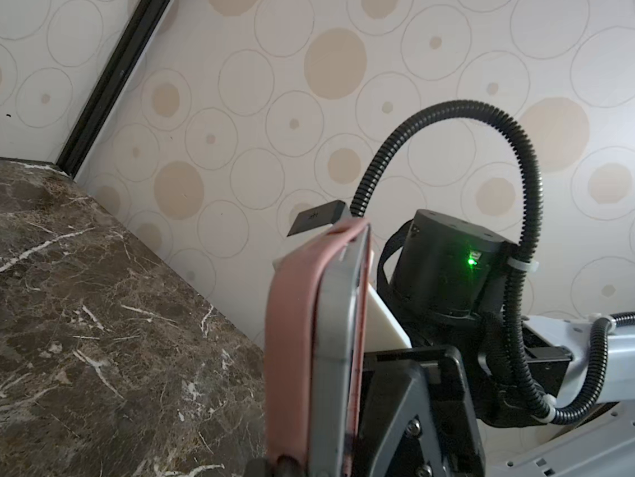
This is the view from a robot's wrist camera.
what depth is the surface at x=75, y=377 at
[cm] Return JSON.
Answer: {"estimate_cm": 33.4}
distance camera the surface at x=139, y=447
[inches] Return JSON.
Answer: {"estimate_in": 12.9}
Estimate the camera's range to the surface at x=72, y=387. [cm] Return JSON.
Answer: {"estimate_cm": 32.4}
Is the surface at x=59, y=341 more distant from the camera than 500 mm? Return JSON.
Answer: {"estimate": false}
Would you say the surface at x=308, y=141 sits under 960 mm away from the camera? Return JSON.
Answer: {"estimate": true}
